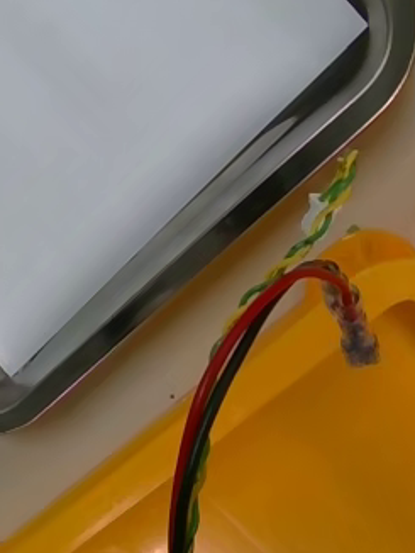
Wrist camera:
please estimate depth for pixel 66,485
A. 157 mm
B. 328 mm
B. 328 mm
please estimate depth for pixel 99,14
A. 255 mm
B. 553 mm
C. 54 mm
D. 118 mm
A. 255 mm
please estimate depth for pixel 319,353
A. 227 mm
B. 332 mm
A. 227 mm
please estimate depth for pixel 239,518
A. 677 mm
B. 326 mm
B. 326 mm
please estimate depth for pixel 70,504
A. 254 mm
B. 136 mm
A. 254 mm
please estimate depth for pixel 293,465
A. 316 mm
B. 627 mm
A. 316 mm
